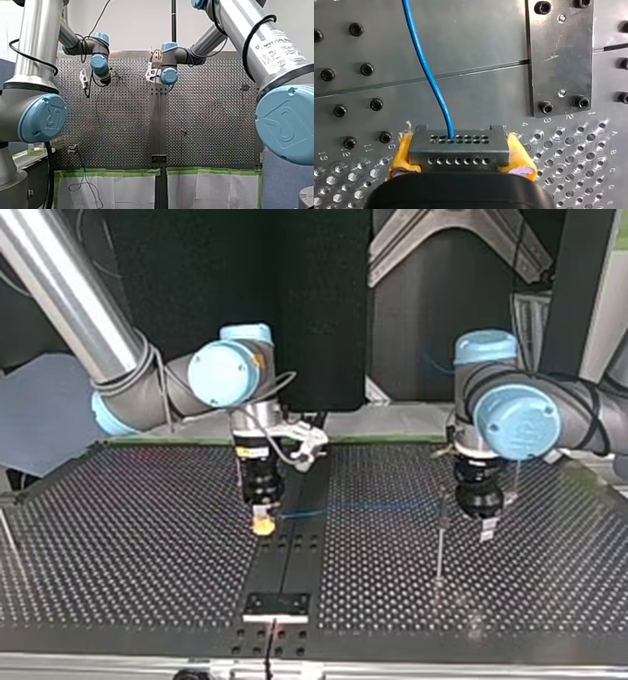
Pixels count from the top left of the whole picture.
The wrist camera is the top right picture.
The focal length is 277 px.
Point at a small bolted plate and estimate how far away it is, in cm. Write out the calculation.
Pixel: (560, 52)
Edge pixels: (528, 52), (591, 52)
Span in pixels = 591 - 528 = 63 px
Real span ≈ 5.0 cm
Distance from the camera = focal length × real span / span in pixels = 277 × 5.0 / 63 = 22.0 cm
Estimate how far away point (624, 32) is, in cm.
22.4
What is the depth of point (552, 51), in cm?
22.1
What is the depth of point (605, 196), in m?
0.281
